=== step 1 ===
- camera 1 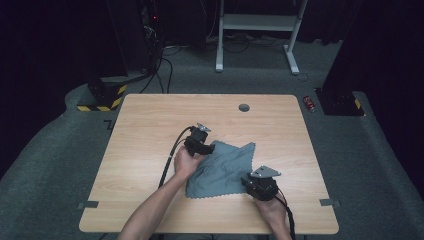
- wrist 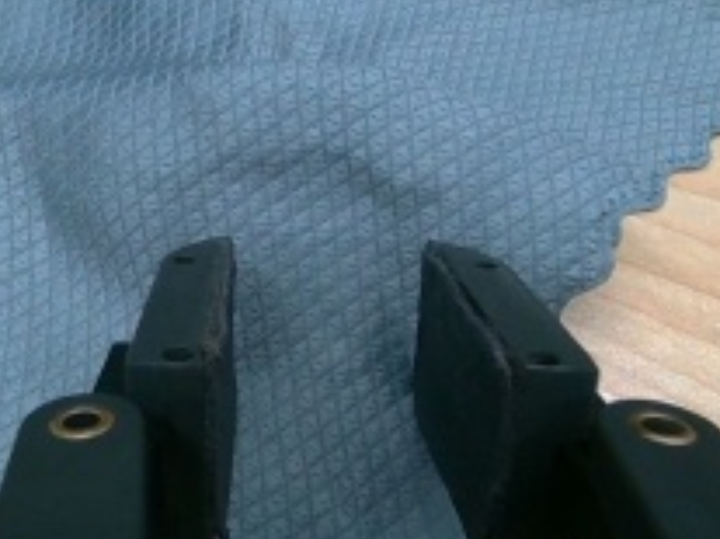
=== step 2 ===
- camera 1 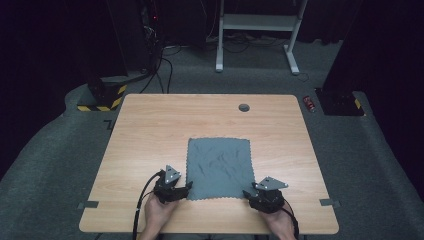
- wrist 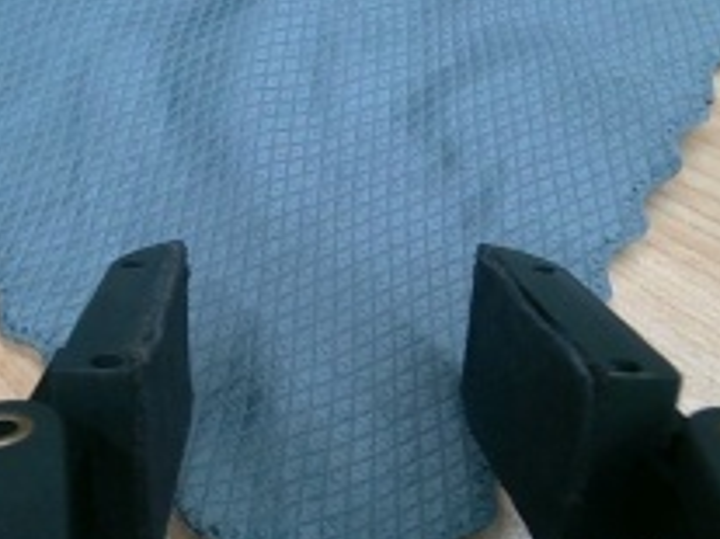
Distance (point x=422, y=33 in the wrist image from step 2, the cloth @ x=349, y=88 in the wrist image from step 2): 2.1 cm
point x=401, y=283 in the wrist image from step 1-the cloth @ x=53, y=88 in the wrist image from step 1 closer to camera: point x=401, y=283 in the wrist image from step 1
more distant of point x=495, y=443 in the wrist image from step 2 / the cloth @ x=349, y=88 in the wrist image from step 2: the cloth @ x=349, y=88 in the wrist image from step 2
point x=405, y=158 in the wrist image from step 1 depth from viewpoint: 11.3 cm
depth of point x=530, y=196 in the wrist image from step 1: 11.3 cm
